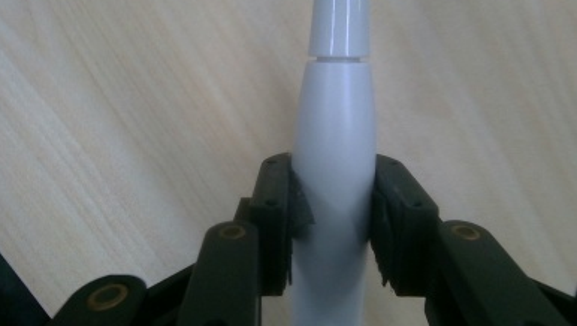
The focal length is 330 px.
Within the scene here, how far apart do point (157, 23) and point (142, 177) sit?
66mm

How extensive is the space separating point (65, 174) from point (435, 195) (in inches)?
6.57

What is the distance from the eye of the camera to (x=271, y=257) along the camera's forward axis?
0.249 feet

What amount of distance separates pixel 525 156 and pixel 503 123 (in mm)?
20

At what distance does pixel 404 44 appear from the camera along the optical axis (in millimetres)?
143

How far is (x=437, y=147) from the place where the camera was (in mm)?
149

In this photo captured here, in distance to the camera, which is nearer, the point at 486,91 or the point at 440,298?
the point at 440,298

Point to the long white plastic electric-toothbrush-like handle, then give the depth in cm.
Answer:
(334,150), 8.5 cm

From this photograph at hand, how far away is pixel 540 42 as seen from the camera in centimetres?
14.6

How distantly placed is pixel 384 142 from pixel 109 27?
5.06 inches

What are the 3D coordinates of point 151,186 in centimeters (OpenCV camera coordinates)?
(-6.0, 1.0, 14.5)

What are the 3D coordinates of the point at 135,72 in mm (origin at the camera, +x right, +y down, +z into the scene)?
(-65, -39, 139)

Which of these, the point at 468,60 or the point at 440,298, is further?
the point at 468,60

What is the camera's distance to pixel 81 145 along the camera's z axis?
141 mm

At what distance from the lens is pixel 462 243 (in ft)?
0.214

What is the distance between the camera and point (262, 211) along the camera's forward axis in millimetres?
74

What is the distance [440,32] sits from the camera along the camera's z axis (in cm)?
14.3
